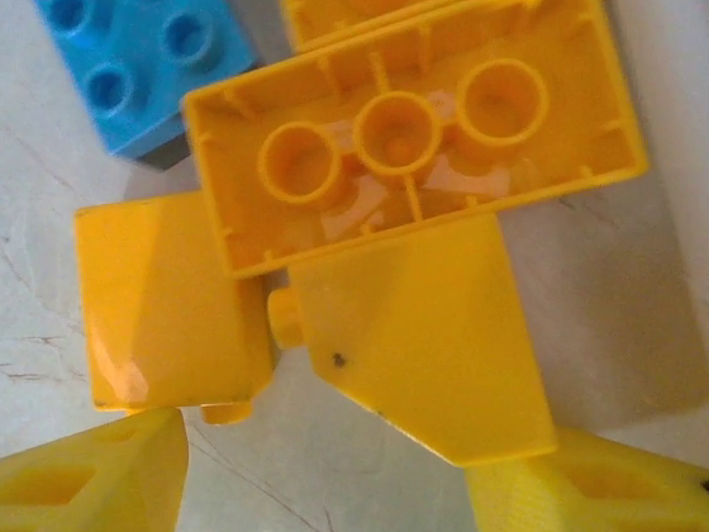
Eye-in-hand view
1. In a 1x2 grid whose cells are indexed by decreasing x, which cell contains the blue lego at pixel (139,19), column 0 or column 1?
column 1
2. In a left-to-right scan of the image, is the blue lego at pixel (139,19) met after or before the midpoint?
before
